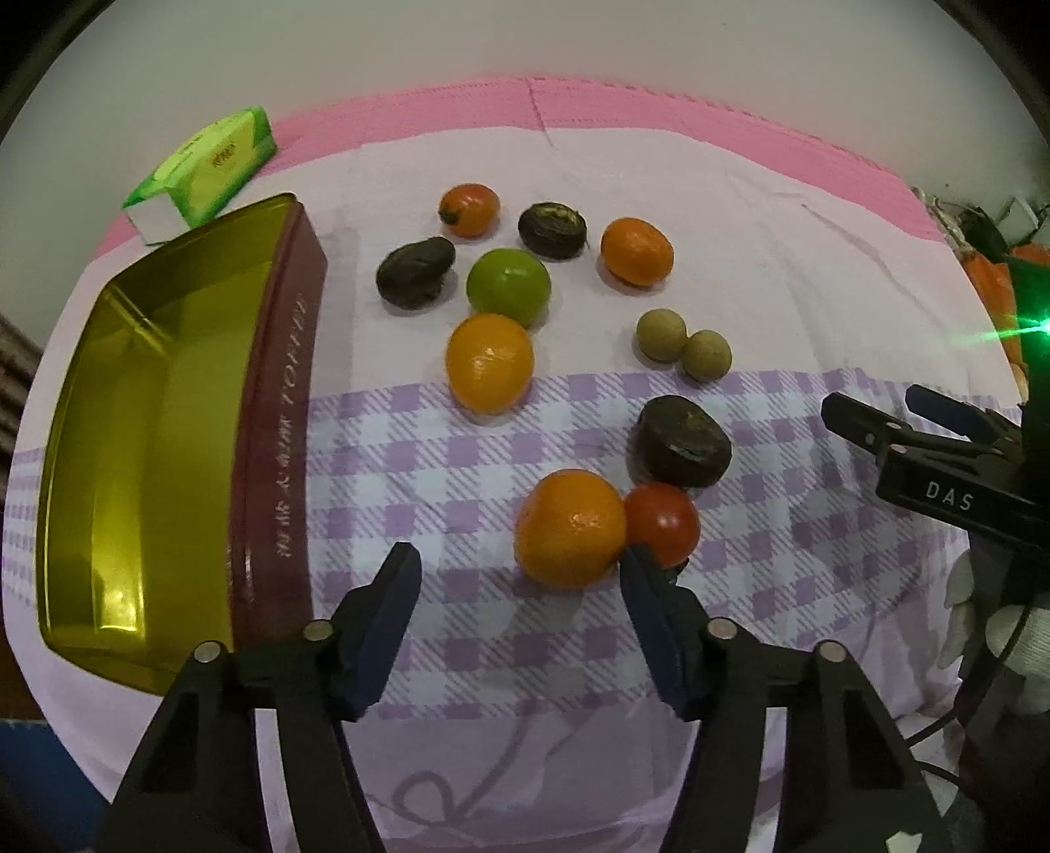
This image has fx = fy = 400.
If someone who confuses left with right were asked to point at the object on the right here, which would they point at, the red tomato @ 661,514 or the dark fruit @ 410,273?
the dark fruit
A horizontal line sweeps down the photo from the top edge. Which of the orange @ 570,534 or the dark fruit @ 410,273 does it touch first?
the dark fruit
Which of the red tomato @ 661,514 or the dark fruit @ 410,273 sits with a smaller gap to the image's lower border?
the red tomato
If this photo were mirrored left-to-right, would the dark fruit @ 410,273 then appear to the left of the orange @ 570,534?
no
